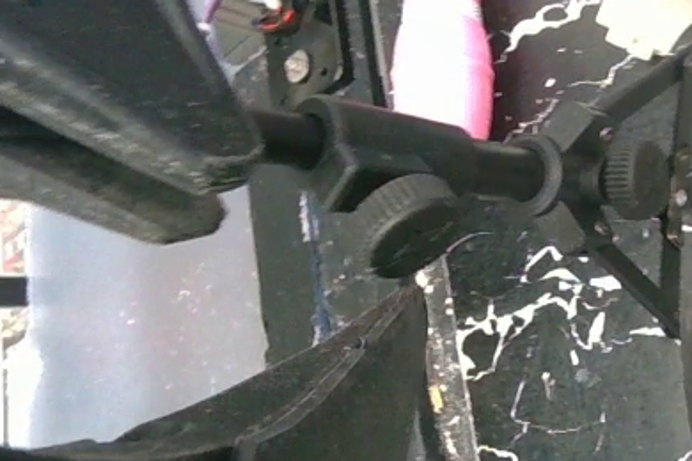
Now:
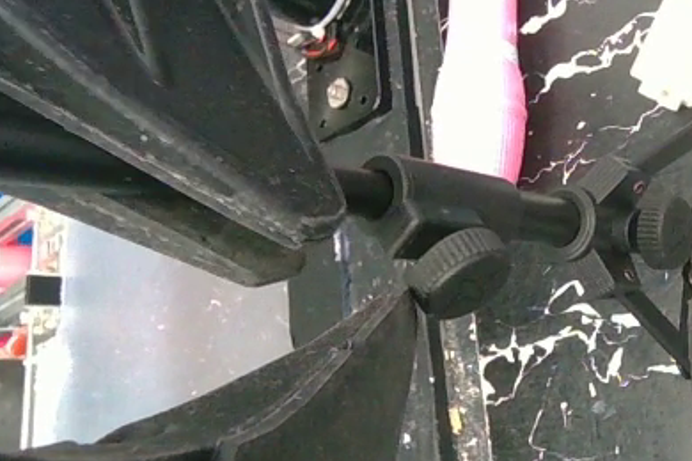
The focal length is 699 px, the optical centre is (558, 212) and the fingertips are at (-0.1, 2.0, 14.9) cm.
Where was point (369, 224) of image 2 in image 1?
[303, 175]
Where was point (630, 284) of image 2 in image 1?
[602, 238]
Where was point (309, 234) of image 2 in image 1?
[216, 176]
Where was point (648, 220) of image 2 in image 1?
[617, 166]
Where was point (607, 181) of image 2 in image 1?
[571, 128]
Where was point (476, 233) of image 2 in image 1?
[420, 179]
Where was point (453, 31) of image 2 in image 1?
out of view
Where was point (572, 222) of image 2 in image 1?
[535, 173]
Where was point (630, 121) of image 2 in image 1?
[601, 74]
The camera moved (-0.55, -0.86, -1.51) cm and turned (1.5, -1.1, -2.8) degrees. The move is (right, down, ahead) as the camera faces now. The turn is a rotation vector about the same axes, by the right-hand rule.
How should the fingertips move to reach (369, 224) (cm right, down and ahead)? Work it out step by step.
In image 1: (303, 175)
Lens distortion: small
With the camera's turn undone = (303, 175) rotated by (-1.5, 1.1, 2.8) degrees = (320, 182)
Disparity in x = 320 - 369 = -49 px
Pixels from centre = 320 - 558 = -238 px
Depth = (focal length * move right - pixels from centre * move ahead) / disparity = (699 * (-0.55) - (-238) * (-1.51)) / (-49) = (-384.45 - 359.38) / (-49) = -743.83 / (-49) = 15.2 cm
Right of the camera = (x - centre x) * depth / focal length = (369 - 558) * 15.2 / 699 = -4.1 cm
Down from the camera = (y - centre y) * depth / focal length = (224 - 212) * 15.2 / 699 = 0.3 cm
Offset = (right, down, depth) - fingertips = (-4.1, 0.3, 15.2) - (-0.1, 2.0, 14.9) = (-4.0, -1.7, 0.3) cm
Would closing now pinch that exact spot? maybe
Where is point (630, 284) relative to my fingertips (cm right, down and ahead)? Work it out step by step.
In image 1: (602, 238)
Lens distortion: small
With the camera's turn undone = (602, 238) rotated by (-1.5, 1.1, 2.8) degrees = (614, 259)
Disparity in y = 259 - 284 = -25 px
Pixels from centre = 259 - 212 = 47 px
Depth = (focal length * move down - pixels from centre * move ahead) / disparity = (699 * (-0.86) - 47 * (-1.51)) / (-25) = (-601.14 - (-70.97)) / (-25) = -530.17 / (-25) = 21.2 cm
Right of the camera = (x - centre x) * depth / focal length = (630 - 558) * 21.2 / 699 = 2.2 cm
Down from the camera = (y - centre y) * depth / focal length = (284 - 212) * 21.2 / 699 = 2.2 cm
Offset = (right, down, depth) - fingertips = (2.2, 2.2, 21.2) - (-0.1, 2.0, 14.9) = (2.3, 0.2, 6.3) cm
Would closing now pinch that exact spot? no
